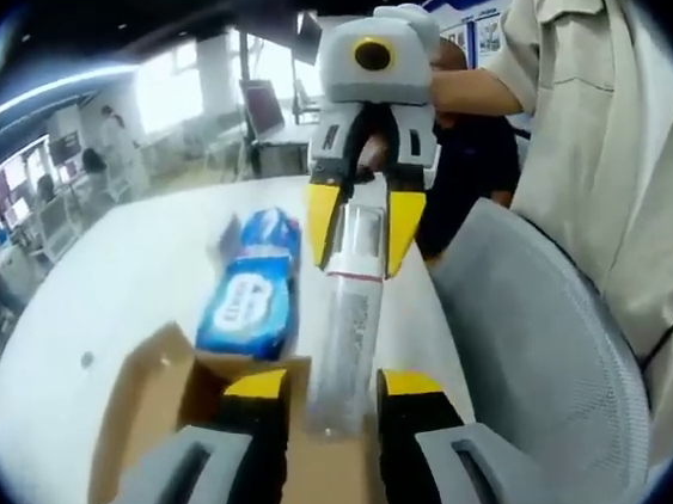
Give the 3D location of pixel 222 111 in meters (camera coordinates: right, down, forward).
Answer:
(-2.074, -2.600, 3.793)

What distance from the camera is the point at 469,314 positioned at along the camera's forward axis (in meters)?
0.321

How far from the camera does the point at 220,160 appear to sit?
2.267 meters

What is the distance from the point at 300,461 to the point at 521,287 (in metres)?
0.316

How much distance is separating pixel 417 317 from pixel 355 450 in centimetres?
20.0

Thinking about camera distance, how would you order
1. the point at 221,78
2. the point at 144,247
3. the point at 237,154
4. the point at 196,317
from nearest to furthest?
1. the point at 196,317
2. the point at 144,247
3. the point at 237,154
4. the point at 221,78

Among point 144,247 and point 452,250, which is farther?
point 144,247

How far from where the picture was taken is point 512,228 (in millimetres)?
272

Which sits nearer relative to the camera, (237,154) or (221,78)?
(237,154)

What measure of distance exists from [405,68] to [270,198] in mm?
580

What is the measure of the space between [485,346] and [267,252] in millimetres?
357

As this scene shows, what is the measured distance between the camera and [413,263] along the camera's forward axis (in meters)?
0.427

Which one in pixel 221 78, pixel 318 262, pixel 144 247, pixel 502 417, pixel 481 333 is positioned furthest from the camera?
pixel 221 78

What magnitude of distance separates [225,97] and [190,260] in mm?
4658

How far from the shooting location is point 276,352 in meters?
0.285

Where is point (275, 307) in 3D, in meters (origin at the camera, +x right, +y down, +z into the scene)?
(-0.080, 0.072, 0.318)

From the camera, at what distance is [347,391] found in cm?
10.0

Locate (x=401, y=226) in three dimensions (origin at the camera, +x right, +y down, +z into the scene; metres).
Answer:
(0.034, -0.014, 0.130)

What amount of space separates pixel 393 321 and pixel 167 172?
16.283 ft

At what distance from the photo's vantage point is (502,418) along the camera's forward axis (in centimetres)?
20.5

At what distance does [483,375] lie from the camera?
0.264 m

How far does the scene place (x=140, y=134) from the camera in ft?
11.175

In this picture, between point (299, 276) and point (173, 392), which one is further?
point (299, 276)
